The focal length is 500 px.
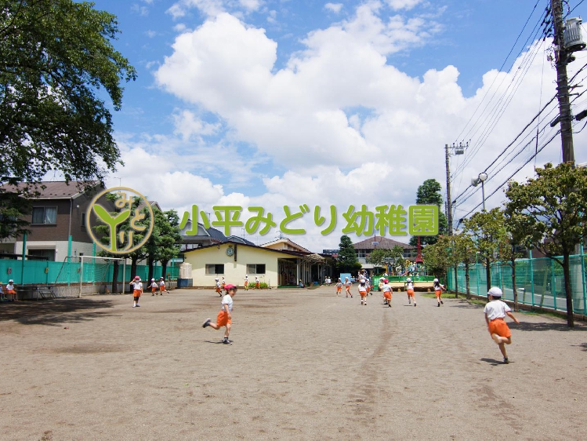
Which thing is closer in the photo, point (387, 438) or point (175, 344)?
point (387, 438)

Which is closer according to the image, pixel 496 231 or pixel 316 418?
pixel 316 418

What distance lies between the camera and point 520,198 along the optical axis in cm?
1440

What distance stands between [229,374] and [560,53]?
45.3 ft

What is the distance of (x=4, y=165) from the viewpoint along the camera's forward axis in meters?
16.4

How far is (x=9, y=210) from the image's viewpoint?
1967cm

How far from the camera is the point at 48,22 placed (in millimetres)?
15648

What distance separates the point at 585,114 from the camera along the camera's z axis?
14525 mm

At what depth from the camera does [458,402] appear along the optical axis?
245 inches

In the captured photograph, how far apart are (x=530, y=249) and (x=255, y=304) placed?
14.2m

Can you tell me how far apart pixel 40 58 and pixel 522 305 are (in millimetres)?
21152

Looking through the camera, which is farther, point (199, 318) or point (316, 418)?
point (199, 318)

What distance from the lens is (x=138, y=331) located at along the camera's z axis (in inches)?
535

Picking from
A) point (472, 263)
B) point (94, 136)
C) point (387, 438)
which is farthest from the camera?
point (472, 263)

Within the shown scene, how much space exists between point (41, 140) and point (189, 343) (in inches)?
471

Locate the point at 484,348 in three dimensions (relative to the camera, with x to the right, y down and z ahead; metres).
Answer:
(4.05, 2.71, 10.87)

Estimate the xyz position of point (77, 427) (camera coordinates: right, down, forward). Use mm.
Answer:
(-2183, 2092, 5028)

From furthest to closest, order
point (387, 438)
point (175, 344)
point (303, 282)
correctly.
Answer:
point (303, 282) > point (175, 344) > point (387, 438)

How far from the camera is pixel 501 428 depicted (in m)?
5.19

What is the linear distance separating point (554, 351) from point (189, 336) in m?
8.22

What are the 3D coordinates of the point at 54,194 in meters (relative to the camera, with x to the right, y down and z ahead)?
(-17.81, -1.89, 36.93)

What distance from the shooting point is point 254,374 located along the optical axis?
310 inches

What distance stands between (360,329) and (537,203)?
6008 millimetres
